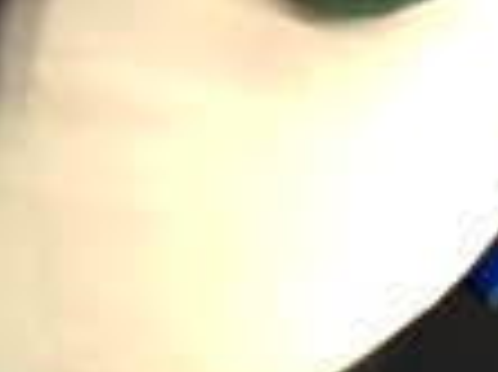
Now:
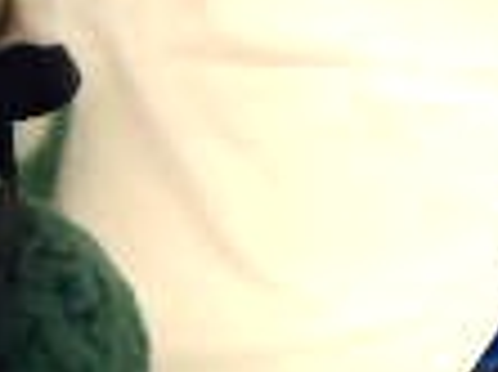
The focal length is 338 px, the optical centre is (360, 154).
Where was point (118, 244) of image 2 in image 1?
out of view
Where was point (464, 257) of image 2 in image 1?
[491, 72]
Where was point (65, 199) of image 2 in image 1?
out of view
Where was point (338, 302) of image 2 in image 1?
[353, 68]
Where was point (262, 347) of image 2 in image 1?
[256, 101]
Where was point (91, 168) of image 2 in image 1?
out of view
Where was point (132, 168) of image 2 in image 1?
out of view
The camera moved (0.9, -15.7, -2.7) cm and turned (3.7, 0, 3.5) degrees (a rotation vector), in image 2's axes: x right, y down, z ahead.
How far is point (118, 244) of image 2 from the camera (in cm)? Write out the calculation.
In image 1: out of view, so can't triangulate
Estimated depth ≈ 18.3 cm
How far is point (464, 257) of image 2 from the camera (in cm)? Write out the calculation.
In image 1: (491, 72)
Lens distortion: too large to triangulate
Estimated depth ≈ 30.5 cm
